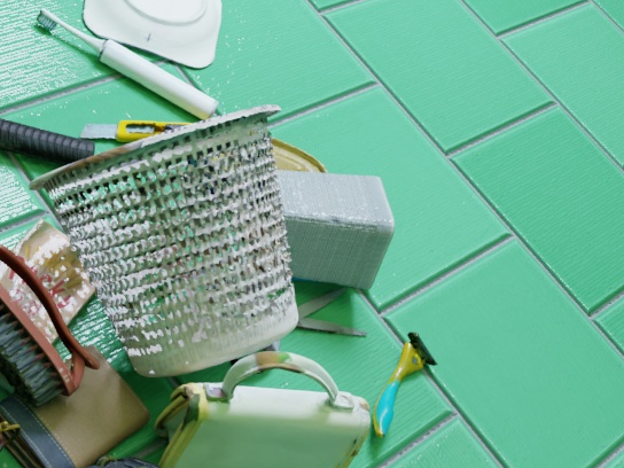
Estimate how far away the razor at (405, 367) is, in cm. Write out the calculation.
Edges: (422, 341), (378, 438)
True size across the line of sight ~ 10.3 cm
Size in the image = sqrt((422 - 378)**2 + (438 - 341)**2) = 107 px
Focal length ~ 1050 px
Distance = focal length * true size / size in the image = 1050 * 10.3 / 107 = 101.1 cm
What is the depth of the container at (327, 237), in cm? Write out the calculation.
Edges: (336, 173), (337, 285)
True size across the line of sight ~ 11.1 cm
Size in the image = sqrt((337 - 336)**2 + (285 - 173)**2) = 112 px
Distance = focal length * true size / size in the image = 1050 * 11.1 / 112 = 104.1 cm
